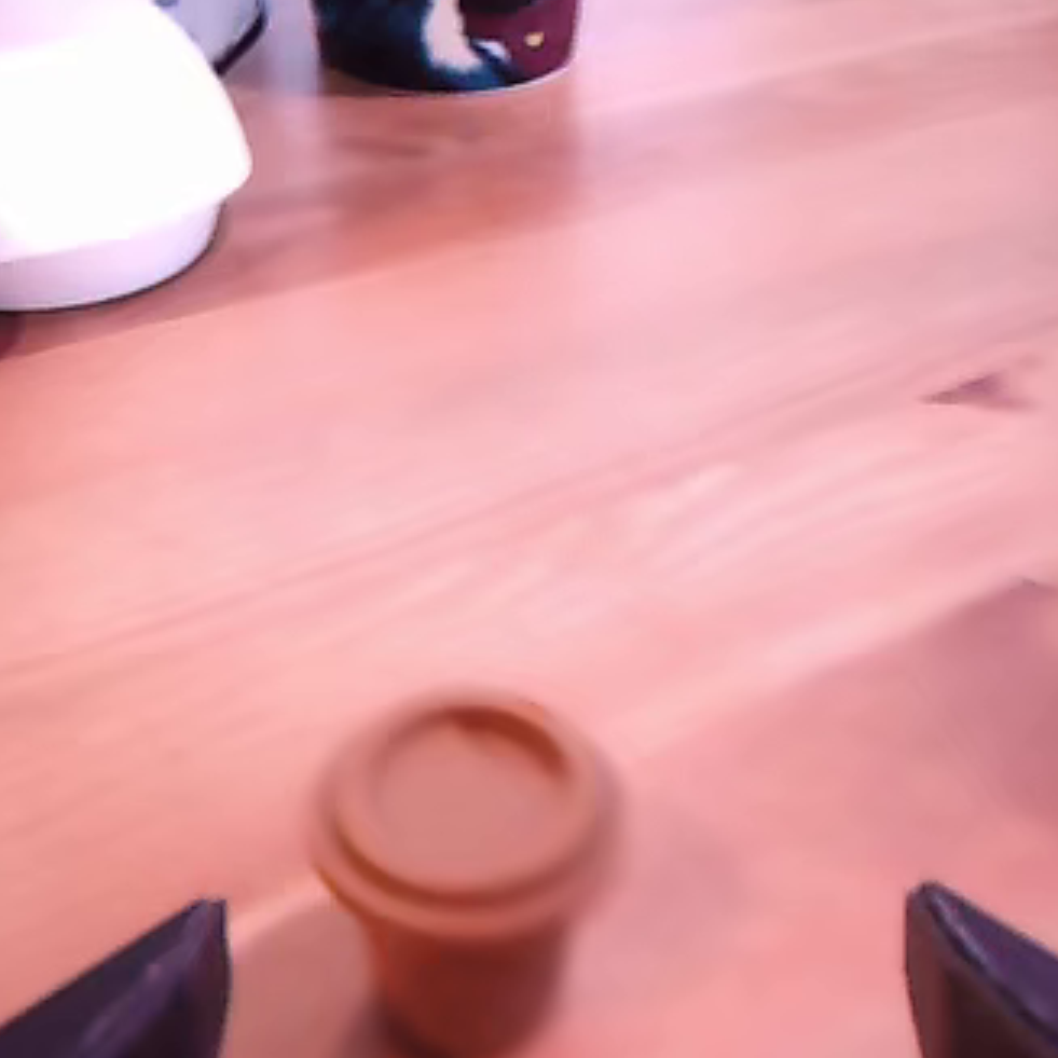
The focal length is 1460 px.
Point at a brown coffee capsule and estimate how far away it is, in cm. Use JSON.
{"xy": [467, 810], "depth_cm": 13.9}
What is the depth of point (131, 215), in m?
0.270
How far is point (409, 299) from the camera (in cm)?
28.7
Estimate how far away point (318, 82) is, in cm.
37.8
